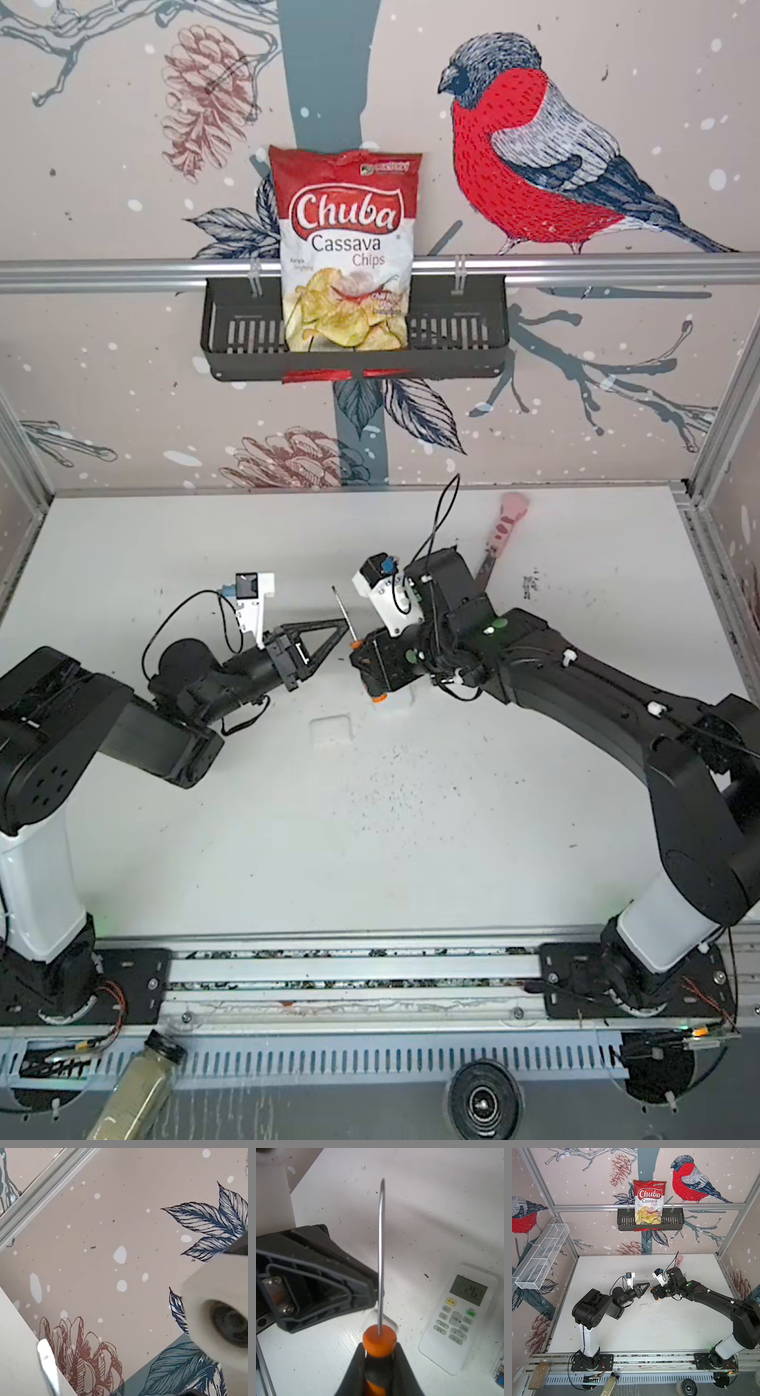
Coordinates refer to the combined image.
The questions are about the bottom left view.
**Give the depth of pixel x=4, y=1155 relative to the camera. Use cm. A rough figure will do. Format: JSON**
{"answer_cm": 64}

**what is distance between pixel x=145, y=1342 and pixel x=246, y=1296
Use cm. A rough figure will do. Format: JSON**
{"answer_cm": 62}

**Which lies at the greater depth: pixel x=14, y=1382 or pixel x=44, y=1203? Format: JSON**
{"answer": "pixel x=44, y=1203"}

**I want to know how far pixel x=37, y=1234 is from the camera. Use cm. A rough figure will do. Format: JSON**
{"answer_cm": 77}

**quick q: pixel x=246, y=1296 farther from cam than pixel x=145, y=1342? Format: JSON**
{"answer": false}

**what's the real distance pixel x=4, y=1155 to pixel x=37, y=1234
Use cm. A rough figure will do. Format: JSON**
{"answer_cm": 18}

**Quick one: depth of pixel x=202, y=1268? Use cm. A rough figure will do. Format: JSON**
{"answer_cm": 12}

